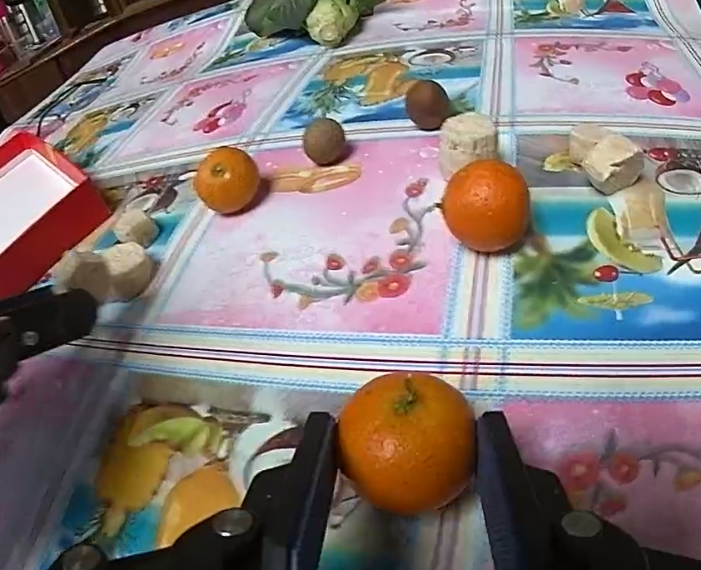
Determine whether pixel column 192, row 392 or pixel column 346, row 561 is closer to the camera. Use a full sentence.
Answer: When pixel column 192, row 392 and pixel column 346, row 561 are compared by distance to the camera, the closer is pixel column 346, row 561.
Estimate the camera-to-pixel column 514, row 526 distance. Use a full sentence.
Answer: Seen from the camera, pixel column 514, row 526 lies at a depth of 0.071 m.
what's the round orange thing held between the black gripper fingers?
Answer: an orange or mandarin
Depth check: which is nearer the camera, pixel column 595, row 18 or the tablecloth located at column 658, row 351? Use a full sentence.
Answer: Comparing pixel column 595, row 18 with the tablecloth located at column 658, row 351, the nearer to the camera is the tablecloth located at column 658, row 351.
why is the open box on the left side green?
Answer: it's not green, the box on the left is red with a white inside.
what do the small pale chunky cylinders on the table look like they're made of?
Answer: maybe wood or cork
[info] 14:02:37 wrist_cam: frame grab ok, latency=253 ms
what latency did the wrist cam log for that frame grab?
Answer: the log shows a latency of 253 ms.
